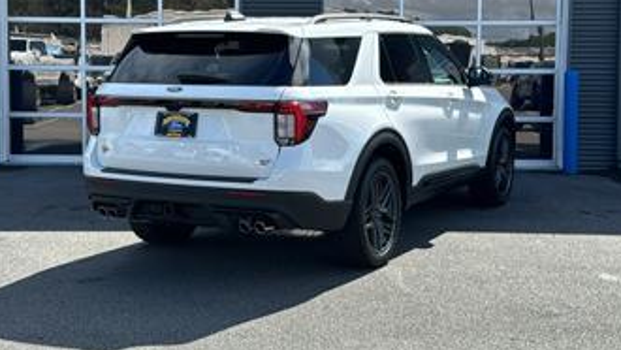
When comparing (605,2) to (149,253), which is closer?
(149,253)

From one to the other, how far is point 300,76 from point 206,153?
802 millimetres

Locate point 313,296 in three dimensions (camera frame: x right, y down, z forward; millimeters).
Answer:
(17, 790, 6137)

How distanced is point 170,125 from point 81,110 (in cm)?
631

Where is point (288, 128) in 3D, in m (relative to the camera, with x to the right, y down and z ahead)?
(-0.14, -0.30, 5.98)

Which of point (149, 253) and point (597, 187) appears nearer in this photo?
point (149, 253)

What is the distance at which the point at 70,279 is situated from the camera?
6.52 meters

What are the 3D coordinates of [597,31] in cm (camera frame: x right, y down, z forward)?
(368, -185, 1200)

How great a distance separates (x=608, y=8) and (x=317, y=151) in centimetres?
728

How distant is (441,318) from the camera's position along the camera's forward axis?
18.7 feet

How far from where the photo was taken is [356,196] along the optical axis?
6441 mm

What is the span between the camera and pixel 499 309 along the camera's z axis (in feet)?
19.5

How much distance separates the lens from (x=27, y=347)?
509cm

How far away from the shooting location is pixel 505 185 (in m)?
9.60

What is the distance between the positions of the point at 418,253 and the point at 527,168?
519 centimetres

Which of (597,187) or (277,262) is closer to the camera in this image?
(277,262)

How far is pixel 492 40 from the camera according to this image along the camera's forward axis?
1220 cm

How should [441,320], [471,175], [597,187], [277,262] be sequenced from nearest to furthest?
1. [441,320]
2. [277,262]
3. [471,175]
4. [597,187]

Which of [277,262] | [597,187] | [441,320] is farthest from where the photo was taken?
[597,187]

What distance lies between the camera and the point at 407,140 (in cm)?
714

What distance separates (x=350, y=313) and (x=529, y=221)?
3539mm

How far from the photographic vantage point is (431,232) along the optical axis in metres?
8.23

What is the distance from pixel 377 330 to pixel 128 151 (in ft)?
7.03
